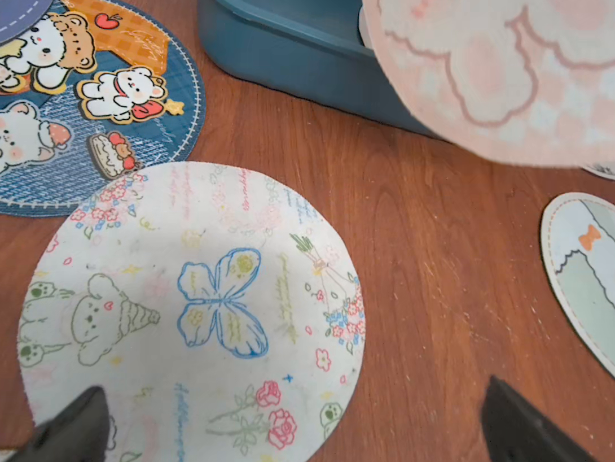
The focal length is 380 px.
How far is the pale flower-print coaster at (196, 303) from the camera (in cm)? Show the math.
Actual size ≈ 17.3 cm
Edges: (66, 221), (324, 440)
Size in pixels = √((324 - 66)² + (440 - 221)²) = 338 px
Depth = focal length × actual size / size in pixels = 380 × 17.3 / 338 = 19.4 cm
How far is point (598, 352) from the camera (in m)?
0.280
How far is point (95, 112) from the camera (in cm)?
24.3
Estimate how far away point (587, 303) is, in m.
0.301
